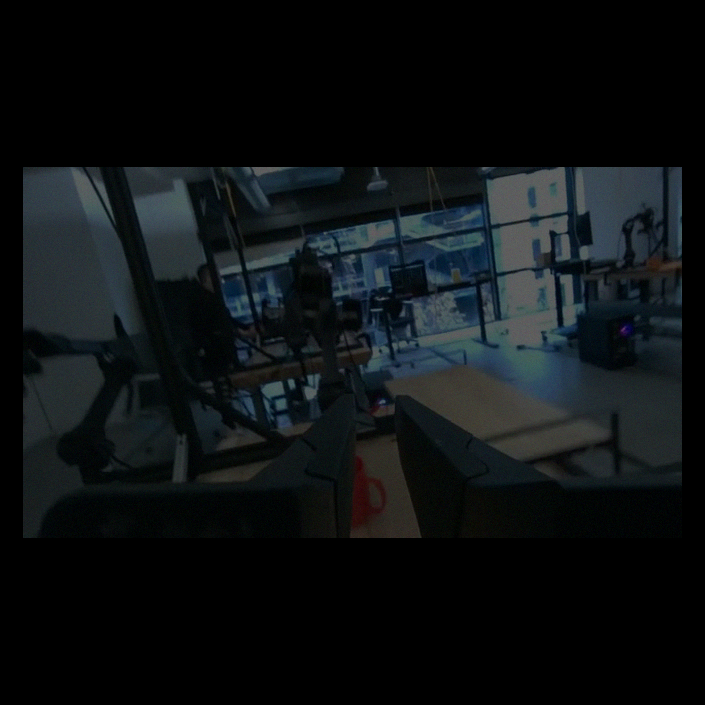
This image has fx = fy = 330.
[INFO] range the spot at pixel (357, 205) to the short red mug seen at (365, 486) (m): 4.73
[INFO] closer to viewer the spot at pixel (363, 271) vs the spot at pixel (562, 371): spot at pixel (562, 371)
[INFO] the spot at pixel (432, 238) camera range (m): 4.73
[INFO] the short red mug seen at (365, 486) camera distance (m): 0.54
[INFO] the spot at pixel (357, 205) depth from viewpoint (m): 4.69
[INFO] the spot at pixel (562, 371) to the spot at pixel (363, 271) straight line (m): 2.79
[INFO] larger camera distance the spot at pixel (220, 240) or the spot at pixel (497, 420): spot at pixel (220, 240)
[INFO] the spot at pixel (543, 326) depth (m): 4.63
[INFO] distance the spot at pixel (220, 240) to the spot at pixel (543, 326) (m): 4.58
